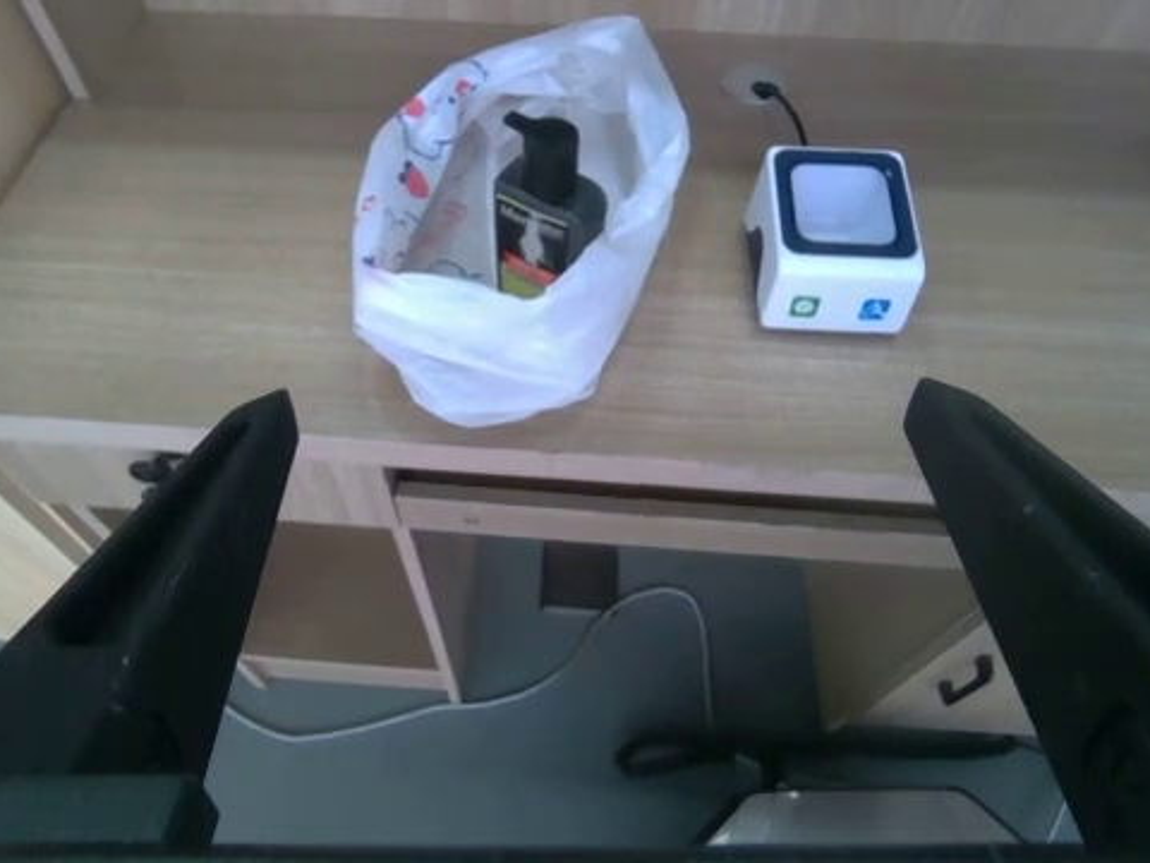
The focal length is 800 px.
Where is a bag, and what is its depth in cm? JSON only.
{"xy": [454, 336], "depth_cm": 43.8}
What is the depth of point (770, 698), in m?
1.095
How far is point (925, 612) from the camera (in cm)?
79.2
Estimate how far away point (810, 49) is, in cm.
71.8
